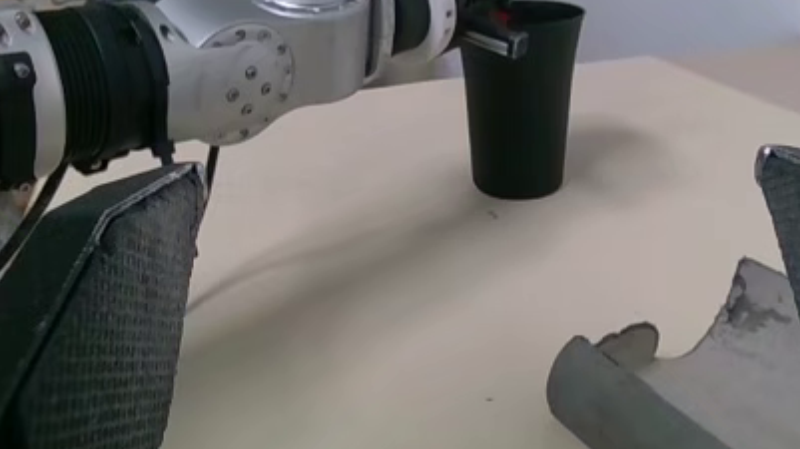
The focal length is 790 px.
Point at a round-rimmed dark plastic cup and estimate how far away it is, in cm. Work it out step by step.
Location: (519, 98)
Edge pixels: (468, 92), (569, 105)
Size in the image = √((569 - 468)² + (105 - 92)²) = 102 px
Actual size ≈ 6.2 cm
Distance = focal length · actual size / size in the image = 790 · 6.2 / 102 = 48.0 cm
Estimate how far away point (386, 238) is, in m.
0.450
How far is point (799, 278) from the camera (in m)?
0.092
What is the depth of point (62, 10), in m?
0.291
